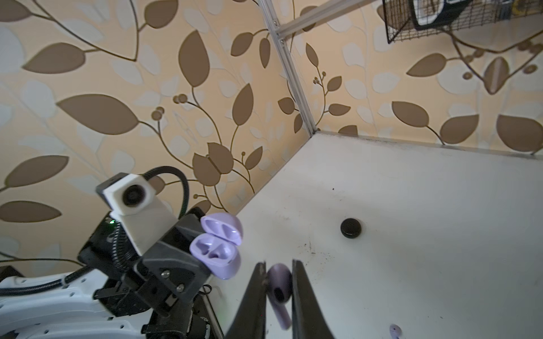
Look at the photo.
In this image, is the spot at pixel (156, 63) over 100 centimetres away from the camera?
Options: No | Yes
No
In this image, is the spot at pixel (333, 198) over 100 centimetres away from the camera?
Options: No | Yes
No
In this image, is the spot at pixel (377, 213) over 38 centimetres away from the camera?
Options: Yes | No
Yes
